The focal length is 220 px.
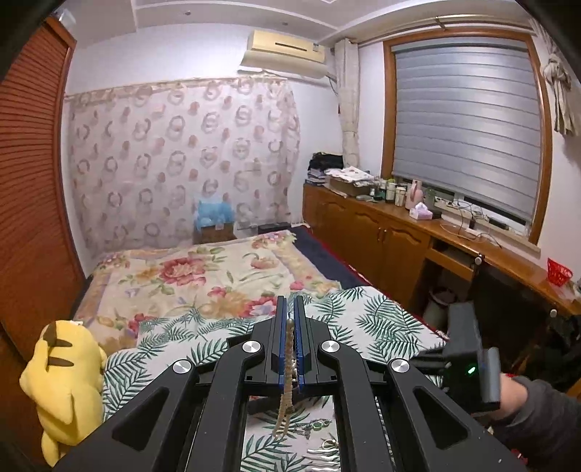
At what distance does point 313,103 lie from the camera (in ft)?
6.69

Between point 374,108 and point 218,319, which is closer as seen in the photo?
point 218,319

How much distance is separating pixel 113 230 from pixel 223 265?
53.81 inches

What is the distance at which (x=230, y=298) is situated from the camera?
0.95 meters

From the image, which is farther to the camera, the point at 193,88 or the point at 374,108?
the point at 374,108

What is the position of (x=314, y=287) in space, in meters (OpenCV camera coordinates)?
(0.113, 0.193, 1.053)

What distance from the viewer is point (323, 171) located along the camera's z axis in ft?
7.02

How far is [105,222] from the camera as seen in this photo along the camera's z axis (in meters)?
1.54

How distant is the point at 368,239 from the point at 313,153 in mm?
1184

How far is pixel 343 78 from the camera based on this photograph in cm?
177.2

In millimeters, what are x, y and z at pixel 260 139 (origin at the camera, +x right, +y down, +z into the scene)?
(-286, -1042, 1967)

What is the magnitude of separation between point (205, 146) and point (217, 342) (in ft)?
6.17

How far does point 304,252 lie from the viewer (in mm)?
1393

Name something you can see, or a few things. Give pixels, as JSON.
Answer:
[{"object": "long cream pearl strand", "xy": [288, 363]}]

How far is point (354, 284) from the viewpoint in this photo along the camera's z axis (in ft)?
3.55

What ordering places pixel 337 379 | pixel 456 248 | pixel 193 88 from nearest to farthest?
pixel 337 379 → pixel 456 248 → pixel 193 88

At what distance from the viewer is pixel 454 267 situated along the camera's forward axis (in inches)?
41.82

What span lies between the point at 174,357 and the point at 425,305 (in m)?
1.76
